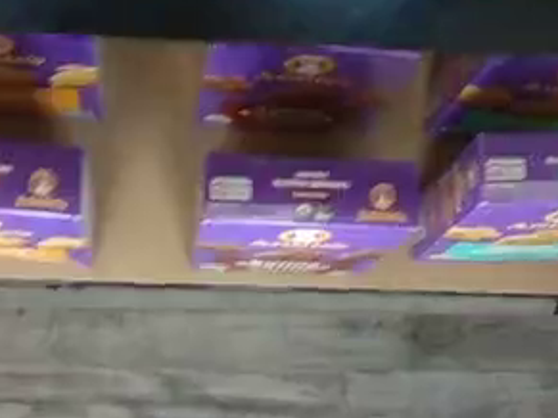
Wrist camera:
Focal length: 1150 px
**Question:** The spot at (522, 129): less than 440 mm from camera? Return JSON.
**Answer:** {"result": false}

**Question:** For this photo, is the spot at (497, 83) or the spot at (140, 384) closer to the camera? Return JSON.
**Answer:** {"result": "spot at (497, 83)"}

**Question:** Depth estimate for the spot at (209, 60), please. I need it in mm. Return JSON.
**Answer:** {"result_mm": 786}

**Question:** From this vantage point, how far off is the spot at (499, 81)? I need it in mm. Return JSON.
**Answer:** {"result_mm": 818}

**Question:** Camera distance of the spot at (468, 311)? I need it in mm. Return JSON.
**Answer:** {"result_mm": 1012}

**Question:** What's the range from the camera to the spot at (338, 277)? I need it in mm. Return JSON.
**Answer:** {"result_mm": 943}

